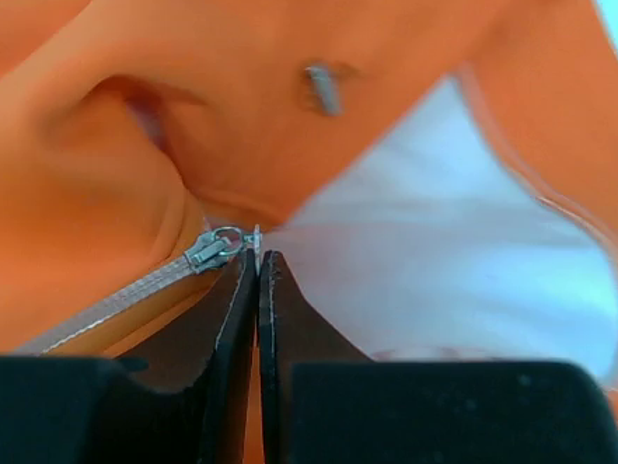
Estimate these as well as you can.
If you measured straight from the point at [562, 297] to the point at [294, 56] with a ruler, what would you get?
approx 12.6 cm

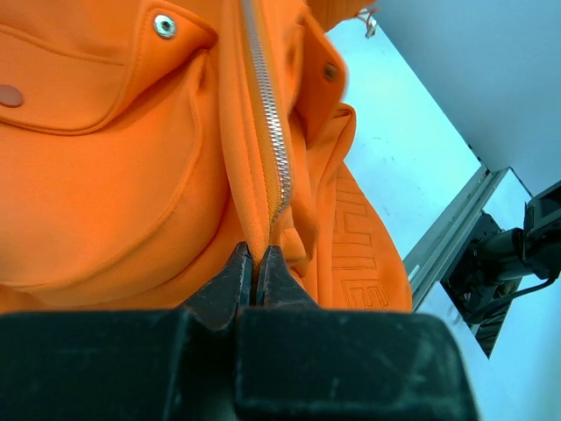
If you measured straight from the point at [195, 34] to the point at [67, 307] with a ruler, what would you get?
approx 16.8 cm

